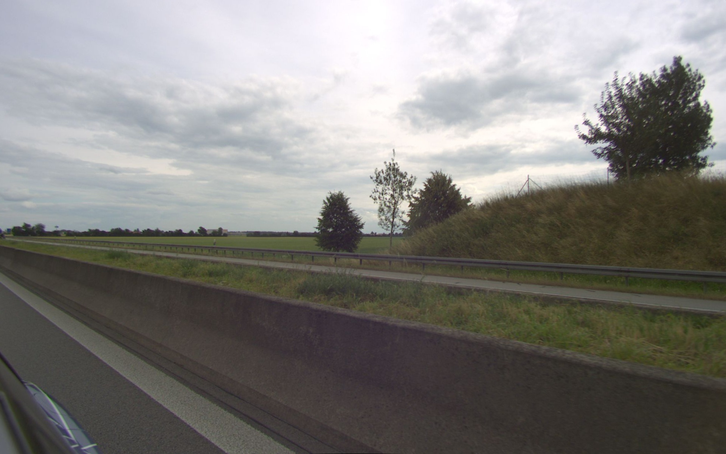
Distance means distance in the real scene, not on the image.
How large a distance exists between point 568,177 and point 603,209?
381 centimetres

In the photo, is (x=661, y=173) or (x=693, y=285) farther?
(x=661, y=173)

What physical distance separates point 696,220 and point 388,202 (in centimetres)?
1756

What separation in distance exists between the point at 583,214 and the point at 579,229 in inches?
50.2

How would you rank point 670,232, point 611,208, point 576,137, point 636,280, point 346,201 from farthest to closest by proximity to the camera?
point 346,201, point 576,137, point 611,208, point 670,232, point 636,280

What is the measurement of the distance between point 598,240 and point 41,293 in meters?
20.7

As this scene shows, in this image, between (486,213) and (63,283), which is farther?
(486,213)

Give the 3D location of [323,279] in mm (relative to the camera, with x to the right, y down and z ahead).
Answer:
(-1255, 1934, 14080)

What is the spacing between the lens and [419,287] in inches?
467

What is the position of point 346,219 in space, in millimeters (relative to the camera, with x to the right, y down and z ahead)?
(-1065, -604, 36910)

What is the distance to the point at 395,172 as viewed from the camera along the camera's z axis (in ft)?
91.1

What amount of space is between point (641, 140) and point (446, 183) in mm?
17821

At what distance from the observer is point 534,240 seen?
19250mm

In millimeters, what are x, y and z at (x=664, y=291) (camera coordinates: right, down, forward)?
(9392, 1952, 11556)

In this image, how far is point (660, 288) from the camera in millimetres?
13832

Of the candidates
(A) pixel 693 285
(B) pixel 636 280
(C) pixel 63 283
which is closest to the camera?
(C) pixel 63 283

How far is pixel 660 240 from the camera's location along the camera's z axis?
16215 millimetres

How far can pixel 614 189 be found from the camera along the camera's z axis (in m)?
20.4

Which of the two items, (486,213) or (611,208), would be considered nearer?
(611,208)

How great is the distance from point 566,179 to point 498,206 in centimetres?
418

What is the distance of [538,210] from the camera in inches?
830

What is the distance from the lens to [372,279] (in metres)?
14.5

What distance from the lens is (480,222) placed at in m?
22.5
